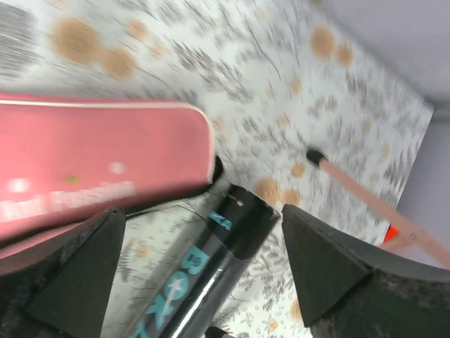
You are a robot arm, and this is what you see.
Operator: tool tip to the pink cover near <22, 161>, distance please
Answer in m. Round it.
Robot: ~0.17 metres
Operator: Looking at the gripper, is the thin pink racket shaft near <419, 237> off to its left or its right?
Robot: Right
Operator: I need the approach-axis distance from the fingertips to the thin pink racket shaft near <419, 237>. Answer in m. Round it.
Robot: ~0.05 metres
